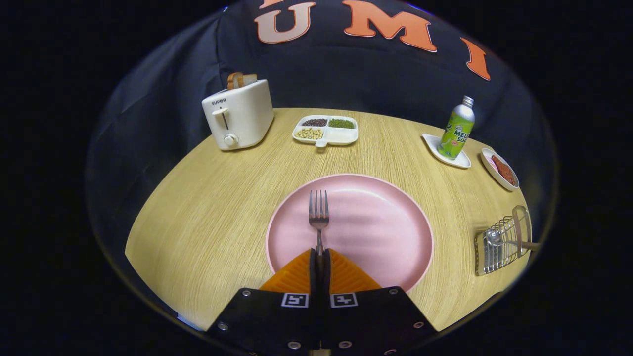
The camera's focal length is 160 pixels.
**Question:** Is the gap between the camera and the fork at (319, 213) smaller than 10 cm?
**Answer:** No

